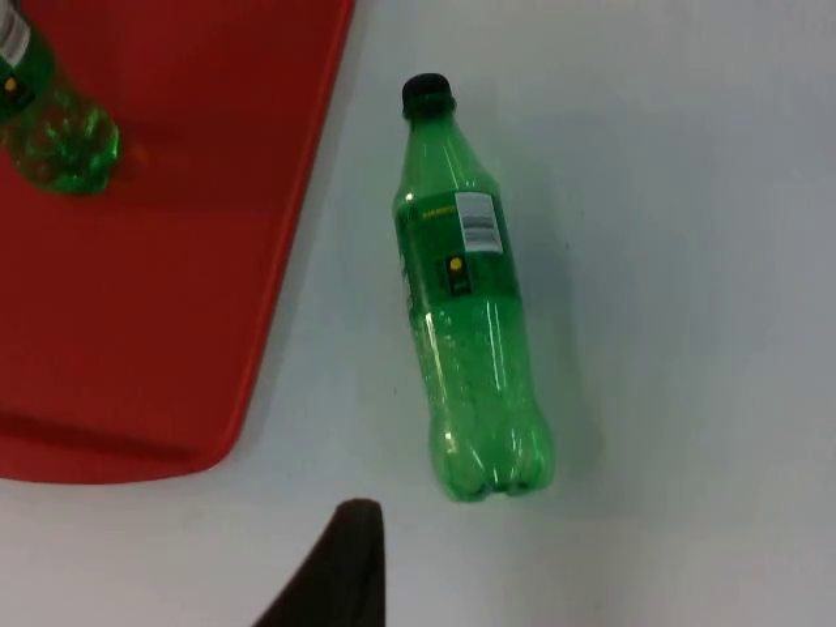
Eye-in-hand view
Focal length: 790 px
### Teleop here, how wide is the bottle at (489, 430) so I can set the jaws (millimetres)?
Just about 56 millimetres.

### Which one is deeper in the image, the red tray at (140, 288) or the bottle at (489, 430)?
Looks like the red tray.

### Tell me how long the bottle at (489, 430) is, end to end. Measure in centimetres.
23.7 centimetres, roughly.

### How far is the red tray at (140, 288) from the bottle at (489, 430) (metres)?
0.229 metres

